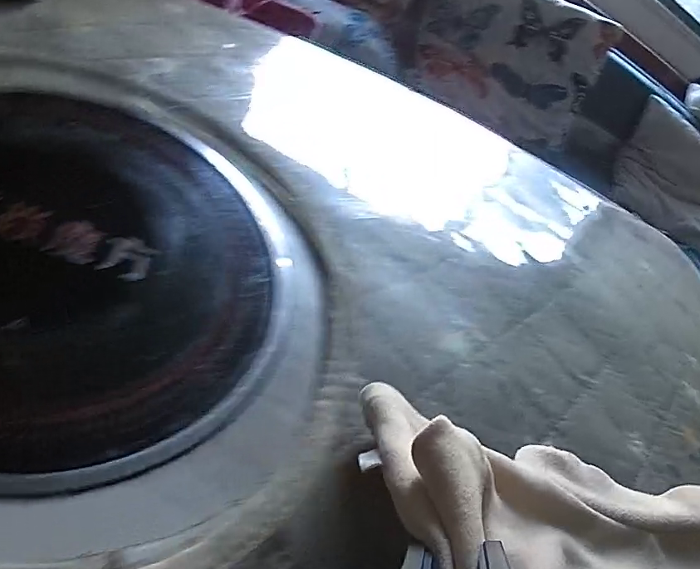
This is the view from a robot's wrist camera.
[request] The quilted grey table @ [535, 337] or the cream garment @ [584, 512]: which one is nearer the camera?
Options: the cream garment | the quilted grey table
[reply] the cream garment
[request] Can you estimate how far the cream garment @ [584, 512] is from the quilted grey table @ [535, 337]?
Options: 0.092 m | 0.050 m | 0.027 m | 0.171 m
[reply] 0.171 m
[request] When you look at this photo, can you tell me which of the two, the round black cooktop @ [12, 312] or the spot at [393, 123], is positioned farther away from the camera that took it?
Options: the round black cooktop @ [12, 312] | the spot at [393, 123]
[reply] the spot at [393, 123]
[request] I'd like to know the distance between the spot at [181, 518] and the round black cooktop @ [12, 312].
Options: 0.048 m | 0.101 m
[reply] 0.101 m
